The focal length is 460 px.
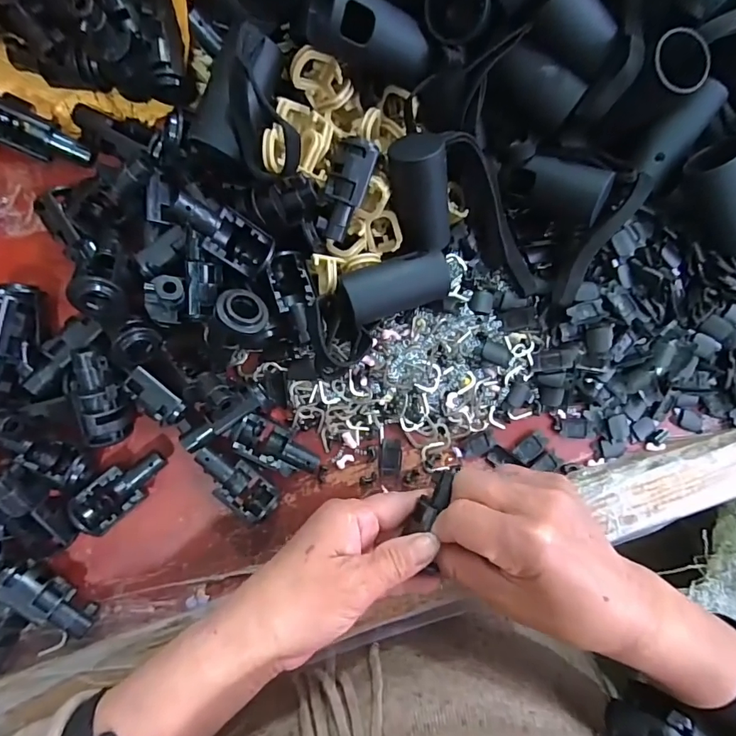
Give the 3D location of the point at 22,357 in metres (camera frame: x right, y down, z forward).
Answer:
(-0.189, -0.006, 0.248)

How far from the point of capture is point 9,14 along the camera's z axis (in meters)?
0.237

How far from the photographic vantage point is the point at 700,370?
309mm

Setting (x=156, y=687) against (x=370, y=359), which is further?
(x=370, y=359)

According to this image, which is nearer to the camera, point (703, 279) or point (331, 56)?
point (331, 56)

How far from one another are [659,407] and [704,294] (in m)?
0.078

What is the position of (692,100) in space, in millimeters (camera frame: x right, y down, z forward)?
(184, -151, 263)

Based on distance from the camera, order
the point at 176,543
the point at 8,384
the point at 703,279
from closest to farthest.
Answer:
1. the point at 8,384
2. the point at 176,543
3. the point at 703,279

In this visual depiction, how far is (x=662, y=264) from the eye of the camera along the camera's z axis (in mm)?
292

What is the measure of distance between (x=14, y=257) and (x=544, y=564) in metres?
0.328

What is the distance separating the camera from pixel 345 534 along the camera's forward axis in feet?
0.735

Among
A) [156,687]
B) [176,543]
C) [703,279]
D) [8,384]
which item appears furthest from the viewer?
[703,279]

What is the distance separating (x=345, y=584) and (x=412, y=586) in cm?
6.3

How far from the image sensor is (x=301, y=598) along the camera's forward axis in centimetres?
20.2

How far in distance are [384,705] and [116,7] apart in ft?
1.313

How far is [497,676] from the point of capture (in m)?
0.256

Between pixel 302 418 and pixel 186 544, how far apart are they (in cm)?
10.2

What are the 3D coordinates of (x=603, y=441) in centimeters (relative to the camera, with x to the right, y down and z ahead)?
(15.9, 5.0, 30.9)

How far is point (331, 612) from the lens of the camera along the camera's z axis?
0.663 feet

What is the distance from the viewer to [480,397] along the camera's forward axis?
0.970 feet

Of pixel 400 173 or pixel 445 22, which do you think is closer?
pixel 400 173

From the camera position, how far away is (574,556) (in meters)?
0.202

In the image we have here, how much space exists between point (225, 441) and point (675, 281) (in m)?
0.300
